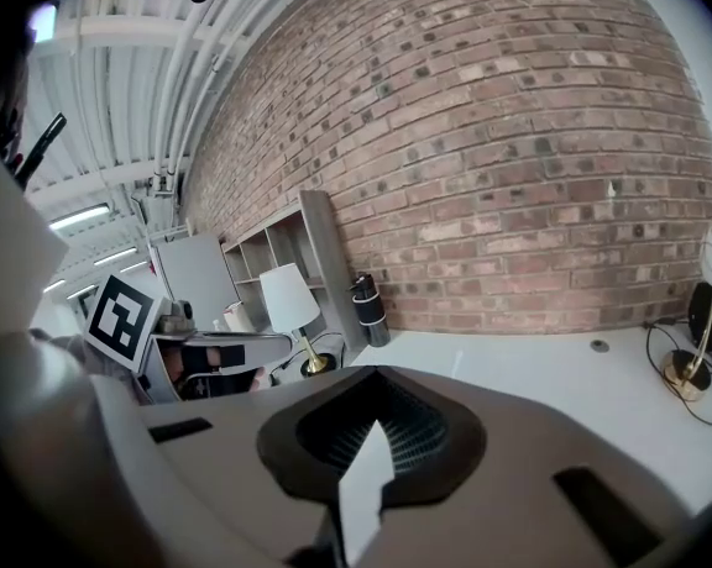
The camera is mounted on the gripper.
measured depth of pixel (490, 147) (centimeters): 32
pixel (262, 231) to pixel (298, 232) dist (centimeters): 16
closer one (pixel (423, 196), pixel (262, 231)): pixel (423, 196)
